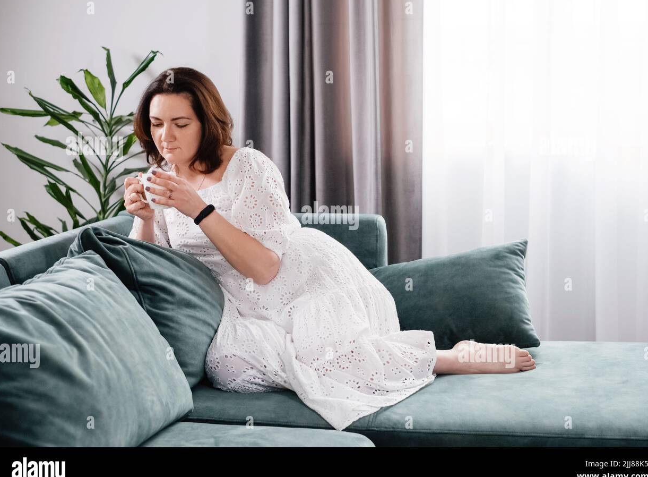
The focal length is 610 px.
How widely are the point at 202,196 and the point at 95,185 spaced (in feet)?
3.66

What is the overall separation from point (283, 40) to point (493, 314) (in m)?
1.51

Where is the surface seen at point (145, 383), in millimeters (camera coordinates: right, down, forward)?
(-315, 255, 1071)

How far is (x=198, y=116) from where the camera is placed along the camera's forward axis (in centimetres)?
167

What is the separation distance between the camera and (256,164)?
1635 mm

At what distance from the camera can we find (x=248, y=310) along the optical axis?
1589mm

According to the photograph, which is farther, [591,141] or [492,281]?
[591,141]

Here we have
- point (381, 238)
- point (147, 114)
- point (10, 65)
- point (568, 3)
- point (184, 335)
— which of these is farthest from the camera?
point (10, 65)

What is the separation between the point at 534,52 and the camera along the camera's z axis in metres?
2.46

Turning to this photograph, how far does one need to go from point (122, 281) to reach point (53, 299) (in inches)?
11.6

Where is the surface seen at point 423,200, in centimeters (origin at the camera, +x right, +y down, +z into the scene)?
(43, -17, 264)

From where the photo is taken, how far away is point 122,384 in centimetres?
100

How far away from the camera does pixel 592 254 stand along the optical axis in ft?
8.29

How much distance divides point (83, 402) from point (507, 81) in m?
2.14

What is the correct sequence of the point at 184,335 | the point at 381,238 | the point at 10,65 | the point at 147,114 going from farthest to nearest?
the point at 10,65 > the point at 381,238 > the point at 147,114 > the point at 184,335

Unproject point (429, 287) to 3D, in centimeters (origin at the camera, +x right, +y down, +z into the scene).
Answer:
(32, 15, 181)

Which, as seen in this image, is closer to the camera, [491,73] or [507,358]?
[507,358]

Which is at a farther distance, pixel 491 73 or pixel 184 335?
pixel 491 73

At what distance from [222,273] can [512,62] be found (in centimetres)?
157

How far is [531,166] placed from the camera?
8.22 feet

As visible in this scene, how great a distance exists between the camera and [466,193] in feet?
8.57

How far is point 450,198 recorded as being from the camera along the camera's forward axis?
8.62 ft

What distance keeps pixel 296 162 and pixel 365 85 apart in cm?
43
